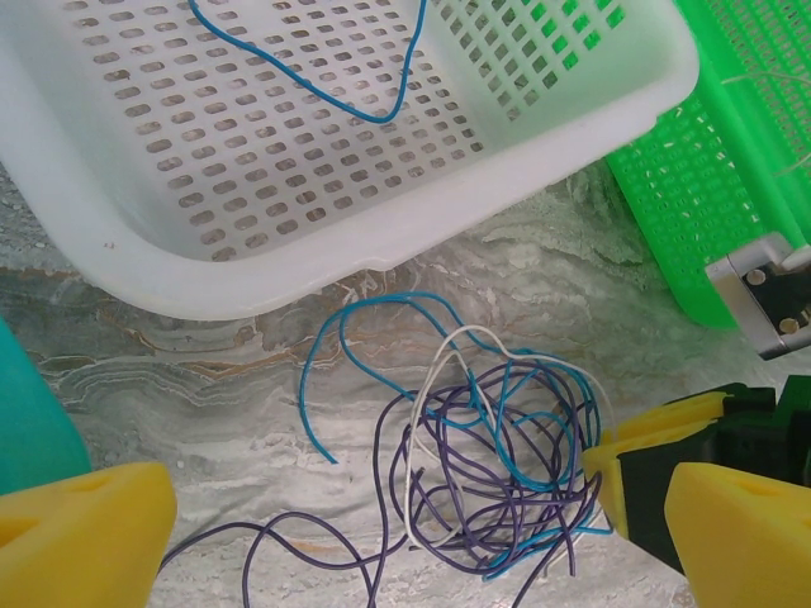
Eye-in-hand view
Out of the teal basket at [43, 450] and the white basket at [167, 158], the one positioned farther from the gripper's fingertips is the white basket.
Increasing the gripper's distance from the green basket at [707, 186] requires a lateral move to the left.
For the teal basket at [43, 450] versus the green basket at [707, 186] in the camera frame, the vertical direction is down.
toward the teal basket at [43, 450], the camera-relative depth direction for the green basket at [707, 186]: closer
